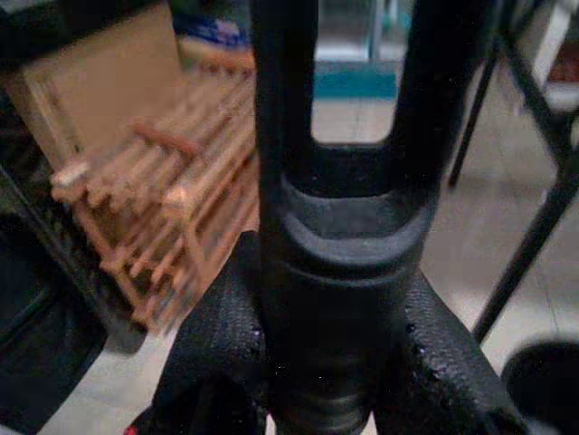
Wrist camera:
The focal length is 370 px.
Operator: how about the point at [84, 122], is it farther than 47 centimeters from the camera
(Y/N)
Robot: Y
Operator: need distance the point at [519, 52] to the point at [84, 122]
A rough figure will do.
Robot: about 91 centimeters
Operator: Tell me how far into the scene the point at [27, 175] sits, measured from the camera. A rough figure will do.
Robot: about 57 centimeters
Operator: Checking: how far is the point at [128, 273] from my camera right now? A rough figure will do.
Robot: about 77 centimeters
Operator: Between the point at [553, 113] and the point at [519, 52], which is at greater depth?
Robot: the point at [519, 52]
